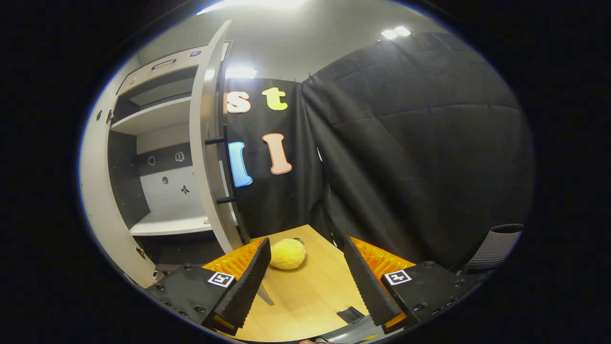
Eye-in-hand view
distance from the yellow plush toy near (x=288, y=253) to the point at (x=420, y=187)? Use a full sentence.
=> The distance from the yellow plush toy near (x=288, y=253) to the point at (x=420, y=187) is 667 millimeters.
How far is the yellow plush toy near (x=288, y=253) from me, looking through this camera? Use a full sentence.
=> The yellow plush toy near (x=288, y=253) appears at a camera distance of 581 millimeters.
what depth is the point at (x=340, y=219) at
Use a full sentence.
=> In camera coordinates, the point at (x=340, y=219) has a depth of 1014 millimeters.
How far is the point at (x=283, y=250) away from the point at (x=395, y=88)? Use a full sentence.
=> As the crow flies, the point at (x=283, y=250) to the point at (x=395, y=88) is 989 millimeters.
Along the viewing direction, how far away is the point at (x=278, y=133)? Use a full sentence.
=> The point at (x=278, y=133) sits 1027 millimeters from the camera.
Which is more close to camera, the point at (x=289, y=225) or the point at (x=395, y=88)? Use a full sentence.
=> Between the point at (x=395, y=88) and the point at (x=289, y=225), the nearer to the camera turns out to be the point at (x=395, y=88).
In this picture, how far from the camera is the point at (x=283, y=250)? Use a full sentence.
=> The distance between the lens and the point at (x=283, y=250) is 591 millimeters.
